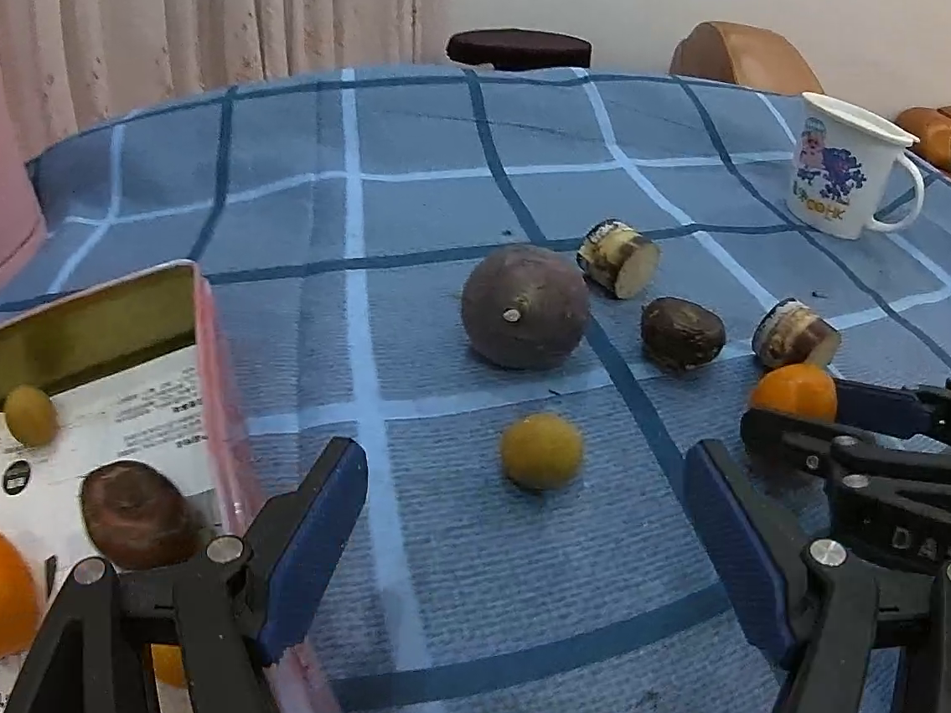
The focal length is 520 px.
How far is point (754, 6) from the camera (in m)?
1.965
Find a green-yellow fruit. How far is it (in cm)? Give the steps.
Location: (538, 448)
Edges: (500, 451), (581, 451)
Size in the image = 581 - 500 = 81 px
Actual size ≈ 2.7 cm
Distance from the camera = focal length × actual size / size in the image = 520 × 2.7 / 81 = 17.3 cm
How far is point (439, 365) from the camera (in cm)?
21.2
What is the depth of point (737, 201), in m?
0.371
